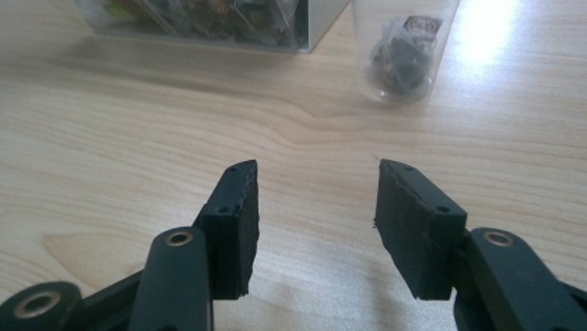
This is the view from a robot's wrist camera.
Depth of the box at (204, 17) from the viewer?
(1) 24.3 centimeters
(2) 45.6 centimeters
1

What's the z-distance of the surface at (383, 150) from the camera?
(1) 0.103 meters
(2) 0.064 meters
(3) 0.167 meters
3

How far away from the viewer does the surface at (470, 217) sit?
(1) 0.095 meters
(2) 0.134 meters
2

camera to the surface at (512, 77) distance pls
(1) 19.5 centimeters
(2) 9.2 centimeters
1

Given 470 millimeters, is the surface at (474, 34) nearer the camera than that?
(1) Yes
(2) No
1

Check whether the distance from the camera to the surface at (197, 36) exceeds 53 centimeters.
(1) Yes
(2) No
2

